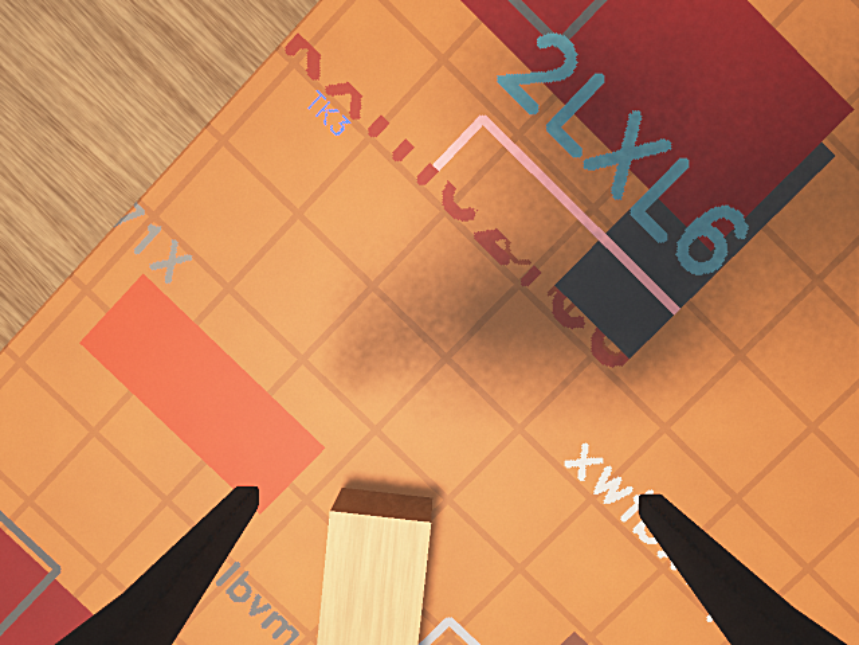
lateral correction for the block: left 2.7 cm
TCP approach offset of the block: 5.6 cm
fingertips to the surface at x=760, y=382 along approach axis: 8.2 cm
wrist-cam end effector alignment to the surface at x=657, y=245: right 8.8 cm, then up 7.2 cm
